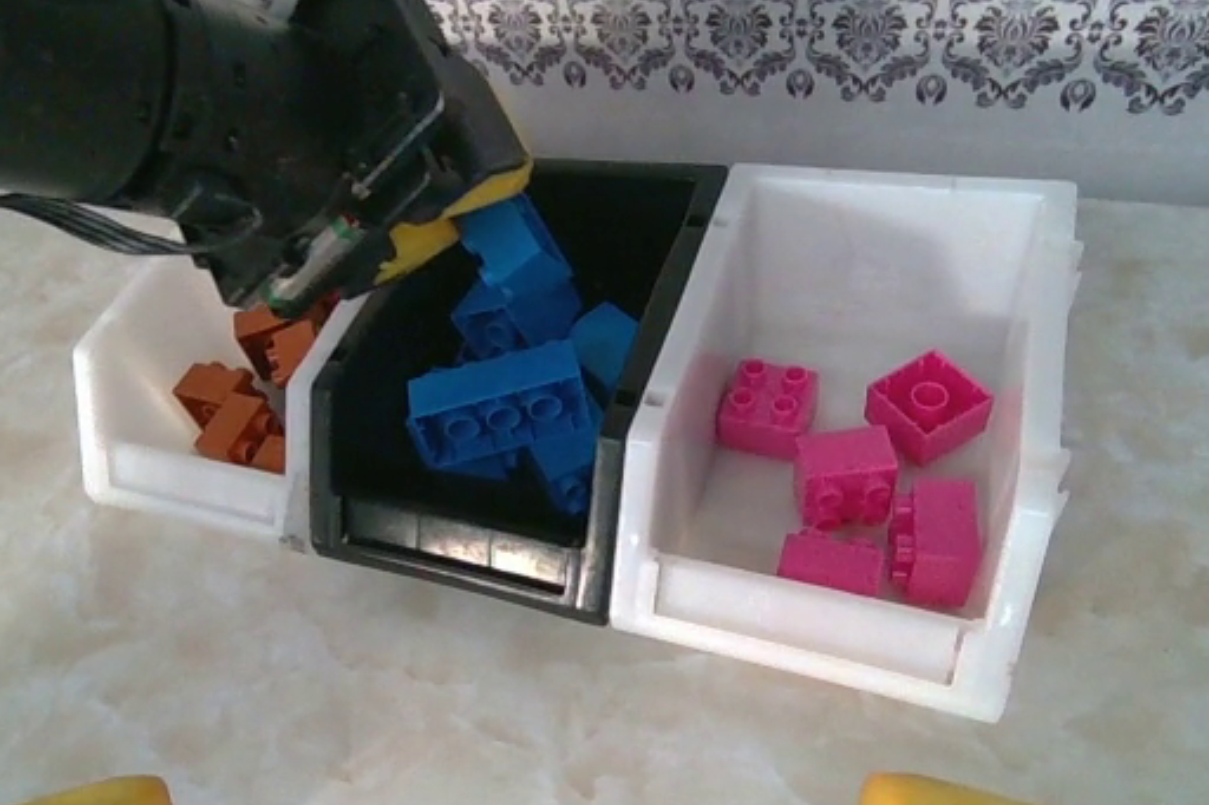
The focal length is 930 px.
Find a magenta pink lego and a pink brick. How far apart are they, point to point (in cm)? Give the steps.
Magenta pink lego: pixel (818, 558), depth ≈ 30.2 cm
Pink brick: pixel (844, 468), depth ≈ 32.2 cm
Difference in the image plane ≈ 3.3 cm
Depth difference = 32.2 − 30.2 = 2.0 cm
Distance = √(difference in the image plane² + depth difference²) = √(3.3² + 2.0²) = 3.9 cm
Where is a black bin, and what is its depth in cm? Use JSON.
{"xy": [629, 225], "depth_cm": 39.0}
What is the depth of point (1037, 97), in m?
0.407
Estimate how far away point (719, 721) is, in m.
0.313
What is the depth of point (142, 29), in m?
0.194
